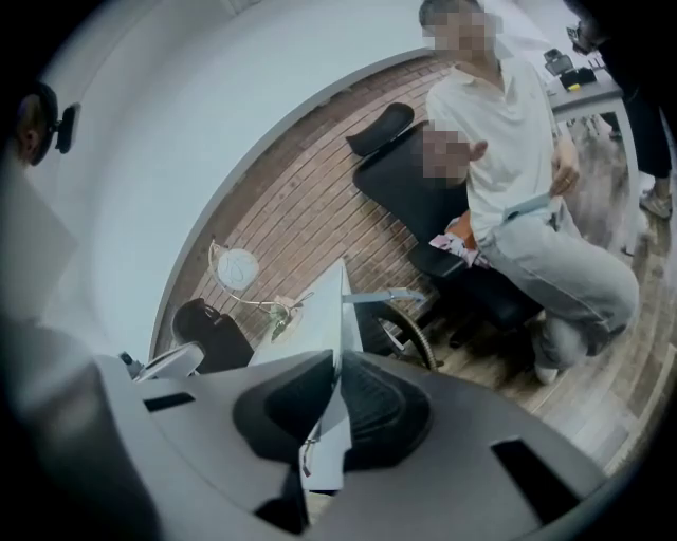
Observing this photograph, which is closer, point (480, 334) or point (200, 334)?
point (200, 334)

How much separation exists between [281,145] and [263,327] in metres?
1.090

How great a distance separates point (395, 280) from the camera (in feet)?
2.997

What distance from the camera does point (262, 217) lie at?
2.561 feet

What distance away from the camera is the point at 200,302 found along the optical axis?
66.6 cm

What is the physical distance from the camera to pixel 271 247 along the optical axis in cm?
83.0

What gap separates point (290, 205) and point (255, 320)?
2.473 feet

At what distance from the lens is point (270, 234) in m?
0.808

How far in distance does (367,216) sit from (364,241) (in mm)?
136

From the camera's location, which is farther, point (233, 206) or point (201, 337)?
point (233, 206)

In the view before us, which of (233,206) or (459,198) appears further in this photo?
(233,206)

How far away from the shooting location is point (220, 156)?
556mm

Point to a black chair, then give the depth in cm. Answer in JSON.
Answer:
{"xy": [424, 201], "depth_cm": 62.1}

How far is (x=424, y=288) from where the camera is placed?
94.2cm

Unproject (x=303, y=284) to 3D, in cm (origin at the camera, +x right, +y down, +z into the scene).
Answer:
(-21.2, 7.2, 89.6)

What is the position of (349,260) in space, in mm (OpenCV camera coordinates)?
(53, -64, 868)

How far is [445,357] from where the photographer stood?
742 millimetres

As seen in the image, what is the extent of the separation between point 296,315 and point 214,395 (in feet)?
1.705
